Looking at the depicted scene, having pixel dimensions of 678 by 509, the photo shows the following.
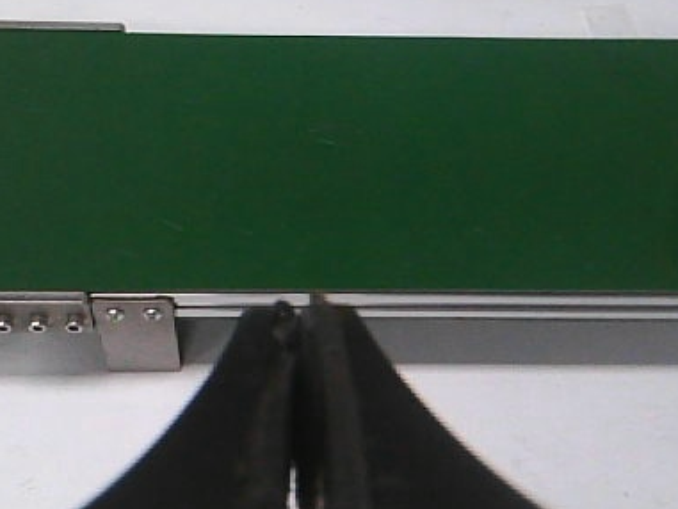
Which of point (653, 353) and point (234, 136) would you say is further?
point (653, 353)

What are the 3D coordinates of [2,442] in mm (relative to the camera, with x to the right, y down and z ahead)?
(-147, 82, 389)

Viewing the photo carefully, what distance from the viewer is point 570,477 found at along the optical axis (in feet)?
1.33

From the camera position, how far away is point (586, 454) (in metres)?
0.41

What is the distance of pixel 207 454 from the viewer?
0.266 feet

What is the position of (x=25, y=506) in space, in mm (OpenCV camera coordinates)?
(-132, 105, 377)

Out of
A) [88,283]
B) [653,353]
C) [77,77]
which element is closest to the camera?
[88,283]

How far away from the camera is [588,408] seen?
423 millimetres

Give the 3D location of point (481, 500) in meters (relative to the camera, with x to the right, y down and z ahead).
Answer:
(0.012, 0.020, 0.076)

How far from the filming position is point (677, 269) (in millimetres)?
383

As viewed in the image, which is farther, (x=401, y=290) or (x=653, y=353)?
(x=653, y=353)

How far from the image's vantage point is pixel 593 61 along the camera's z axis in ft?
1.46

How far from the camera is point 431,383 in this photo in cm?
42.3

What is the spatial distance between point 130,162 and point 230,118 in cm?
5.2

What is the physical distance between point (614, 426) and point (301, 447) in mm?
343

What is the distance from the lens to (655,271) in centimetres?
38.1

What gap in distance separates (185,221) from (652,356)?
235mm

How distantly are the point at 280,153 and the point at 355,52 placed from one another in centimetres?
7.6

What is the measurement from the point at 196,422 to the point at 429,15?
498 mm

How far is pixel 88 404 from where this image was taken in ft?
1.31

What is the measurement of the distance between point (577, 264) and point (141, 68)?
0.730ft

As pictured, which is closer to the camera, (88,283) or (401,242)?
(88,283)

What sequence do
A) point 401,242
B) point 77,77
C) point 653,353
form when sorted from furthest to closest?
point 653,353 > point 77,77 > point 401,242
